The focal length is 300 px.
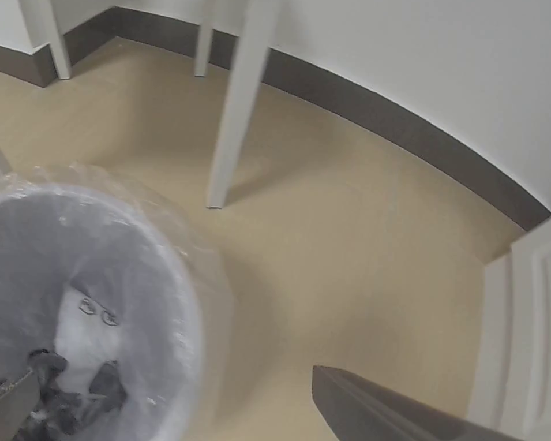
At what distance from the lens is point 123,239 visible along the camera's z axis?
19.1 centimetres

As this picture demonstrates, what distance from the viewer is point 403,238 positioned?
592 millimetres

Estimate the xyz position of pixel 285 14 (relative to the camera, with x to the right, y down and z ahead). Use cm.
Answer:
(4.6, -42.5, 57.1)

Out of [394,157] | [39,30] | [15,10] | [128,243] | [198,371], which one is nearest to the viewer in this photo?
[198,371]

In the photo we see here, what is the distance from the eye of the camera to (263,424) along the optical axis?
35.8 centimetres

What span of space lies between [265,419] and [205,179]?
387 millimetres

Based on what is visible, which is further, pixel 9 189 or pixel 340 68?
pixel 340 68

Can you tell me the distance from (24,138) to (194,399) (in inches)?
23.10

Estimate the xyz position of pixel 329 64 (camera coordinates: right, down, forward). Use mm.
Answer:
(133, -333, 636)

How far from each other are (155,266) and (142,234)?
0.91 inches

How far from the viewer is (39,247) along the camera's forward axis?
0.651ft

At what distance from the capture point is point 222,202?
0.47m

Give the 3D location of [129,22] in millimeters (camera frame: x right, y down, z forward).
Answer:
(-343, -528, 632)

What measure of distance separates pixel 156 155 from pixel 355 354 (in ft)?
1.54

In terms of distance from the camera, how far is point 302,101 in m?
0.71

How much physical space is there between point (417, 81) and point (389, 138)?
15.5 cm

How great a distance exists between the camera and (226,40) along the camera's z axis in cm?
63.5

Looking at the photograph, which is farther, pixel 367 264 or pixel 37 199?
pixel 367 264

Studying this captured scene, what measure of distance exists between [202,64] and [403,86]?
0.44 metres

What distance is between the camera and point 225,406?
13.93 inches

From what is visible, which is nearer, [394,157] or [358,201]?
[358,201]

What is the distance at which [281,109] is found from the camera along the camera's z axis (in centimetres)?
67.2

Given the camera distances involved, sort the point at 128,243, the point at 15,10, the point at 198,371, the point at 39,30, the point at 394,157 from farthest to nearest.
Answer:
the point at 394,157
the point at 39,30
the point at 15,10
the point at 128,243
the point at 198,371
